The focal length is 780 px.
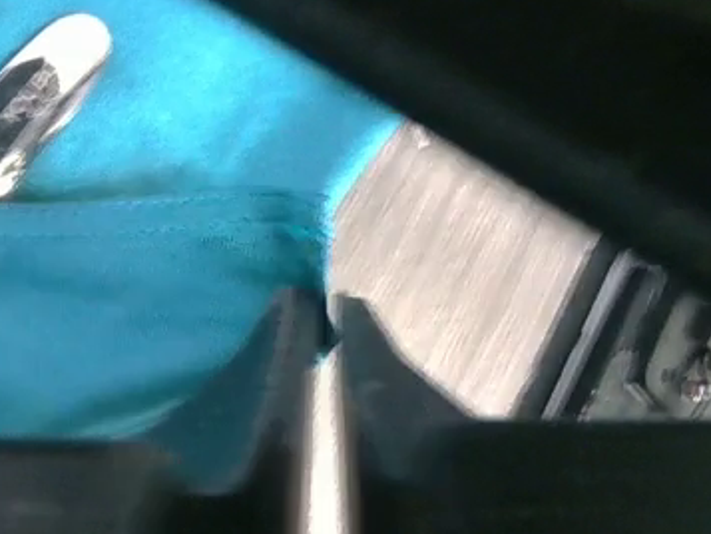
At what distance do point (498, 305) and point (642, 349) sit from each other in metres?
0.096

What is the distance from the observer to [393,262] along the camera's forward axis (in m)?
0.219

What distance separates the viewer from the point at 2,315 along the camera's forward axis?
144 millimetres

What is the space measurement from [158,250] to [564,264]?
164mm

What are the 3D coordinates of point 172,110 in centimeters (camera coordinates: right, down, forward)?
(-4.0, -3.4, 16.9)

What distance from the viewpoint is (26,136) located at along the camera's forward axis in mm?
149

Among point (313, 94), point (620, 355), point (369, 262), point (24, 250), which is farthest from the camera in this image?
point (620, 355)

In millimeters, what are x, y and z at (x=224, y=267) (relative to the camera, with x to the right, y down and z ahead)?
(-27, 0, 158)

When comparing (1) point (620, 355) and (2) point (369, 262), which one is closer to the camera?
(2) point (369, 262)

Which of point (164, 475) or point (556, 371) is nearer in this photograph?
point (164, 475)

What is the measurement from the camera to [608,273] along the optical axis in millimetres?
296

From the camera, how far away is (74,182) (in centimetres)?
15.7

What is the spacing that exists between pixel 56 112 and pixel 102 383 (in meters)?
0.054

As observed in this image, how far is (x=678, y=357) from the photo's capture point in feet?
1.074

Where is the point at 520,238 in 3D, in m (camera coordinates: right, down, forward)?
(0.054, -0.010, 0.256)

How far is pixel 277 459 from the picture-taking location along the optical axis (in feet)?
0.241

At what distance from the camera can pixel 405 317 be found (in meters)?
0.226

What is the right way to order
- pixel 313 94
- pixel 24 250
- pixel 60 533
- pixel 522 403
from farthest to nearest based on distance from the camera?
1. pixel 522 403
2. pixel 313 94
3. pixel 24 250
4. pixel 60 533

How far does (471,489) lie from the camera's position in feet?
0.113

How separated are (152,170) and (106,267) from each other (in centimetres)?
2.7

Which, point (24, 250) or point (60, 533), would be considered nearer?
point (60, 533)

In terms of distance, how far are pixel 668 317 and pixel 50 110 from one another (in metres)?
0.258
